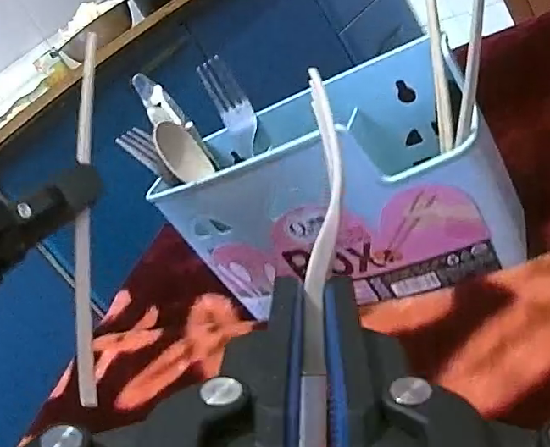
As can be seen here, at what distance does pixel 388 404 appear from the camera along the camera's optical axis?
0.081 metres

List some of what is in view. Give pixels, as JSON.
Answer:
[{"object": "white plastic fork", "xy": [335, 185]}]

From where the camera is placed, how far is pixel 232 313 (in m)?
0.399

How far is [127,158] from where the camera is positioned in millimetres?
840

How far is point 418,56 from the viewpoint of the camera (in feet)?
0.818

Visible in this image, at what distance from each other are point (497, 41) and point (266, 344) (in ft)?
1.496

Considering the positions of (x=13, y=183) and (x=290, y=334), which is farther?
(x=13, y=183)

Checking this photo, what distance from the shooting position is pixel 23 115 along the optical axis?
2.287 feet

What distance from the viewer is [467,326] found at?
0.762ft

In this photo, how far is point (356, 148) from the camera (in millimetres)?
227

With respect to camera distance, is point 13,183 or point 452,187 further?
point 13,183

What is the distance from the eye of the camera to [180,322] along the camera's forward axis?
1.417 feet

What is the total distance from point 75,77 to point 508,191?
694mm

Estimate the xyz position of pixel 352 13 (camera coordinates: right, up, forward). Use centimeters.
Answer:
(19.8, 54.2, 126.0)

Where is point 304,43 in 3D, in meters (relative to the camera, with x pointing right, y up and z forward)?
(0.066, 0.410, 1.137)

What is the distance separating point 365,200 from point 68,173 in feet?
0.447

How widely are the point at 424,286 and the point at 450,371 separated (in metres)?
0.064

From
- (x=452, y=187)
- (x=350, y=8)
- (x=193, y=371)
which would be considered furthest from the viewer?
(x=350, y=8)
